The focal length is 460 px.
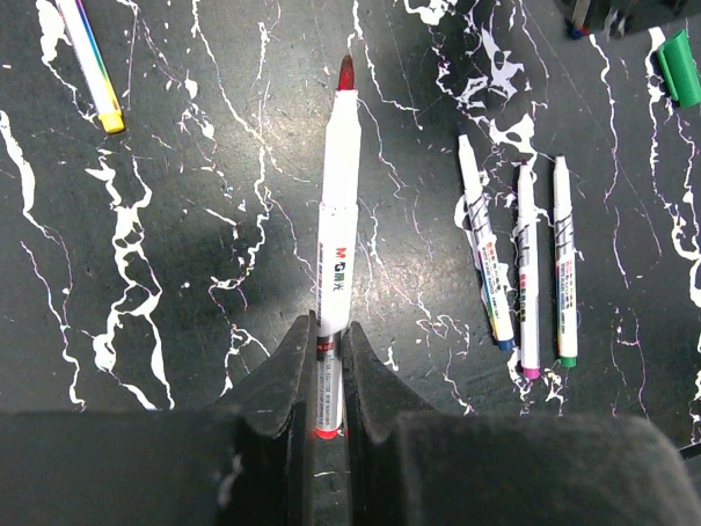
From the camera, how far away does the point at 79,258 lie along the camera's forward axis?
9.02 inches

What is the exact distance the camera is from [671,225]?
0.29 m

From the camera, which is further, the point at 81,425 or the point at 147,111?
the point at 147,111

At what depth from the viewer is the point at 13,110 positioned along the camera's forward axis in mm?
213

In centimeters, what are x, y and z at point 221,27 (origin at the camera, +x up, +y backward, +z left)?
(11.8, -22.6, 6.4)

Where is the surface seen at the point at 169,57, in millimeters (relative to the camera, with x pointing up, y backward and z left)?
(102, -223, 90)

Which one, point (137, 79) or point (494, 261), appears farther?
point (494, 261)

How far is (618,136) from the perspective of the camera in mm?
275

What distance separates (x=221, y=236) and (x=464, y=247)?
137 mm

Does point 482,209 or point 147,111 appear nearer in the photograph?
point 147,111

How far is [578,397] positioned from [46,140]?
34.4 centimetres

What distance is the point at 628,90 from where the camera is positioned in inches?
10.69

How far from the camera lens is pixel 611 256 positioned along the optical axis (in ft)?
0.94

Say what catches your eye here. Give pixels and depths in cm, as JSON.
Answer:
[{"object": "table", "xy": [182, 223], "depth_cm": 23.6}]

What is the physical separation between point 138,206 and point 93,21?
0.09 metres

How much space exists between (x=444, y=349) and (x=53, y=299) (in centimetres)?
21.8

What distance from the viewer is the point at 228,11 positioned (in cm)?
22.5

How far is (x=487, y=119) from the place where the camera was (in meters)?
0.26
